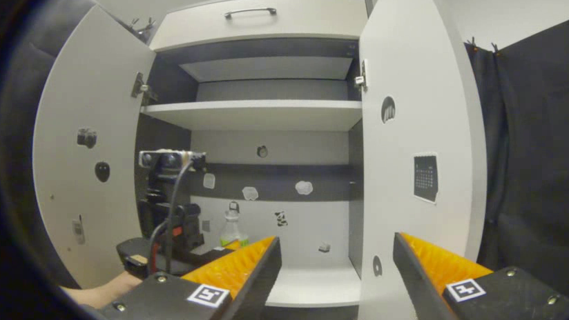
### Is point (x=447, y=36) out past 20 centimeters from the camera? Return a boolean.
False

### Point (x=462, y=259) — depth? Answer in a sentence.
Measured from the camera, point (x=462, y=259) is 7.9 centimeters away.

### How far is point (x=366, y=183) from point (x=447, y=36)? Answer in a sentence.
Between point (x=366, y=183) and point (x=447, y=36), the distance is 28.2 centimeters.

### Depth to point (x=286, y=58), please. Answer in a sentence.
The depth of point (x=286, y=58) is 49.7 centimeters.

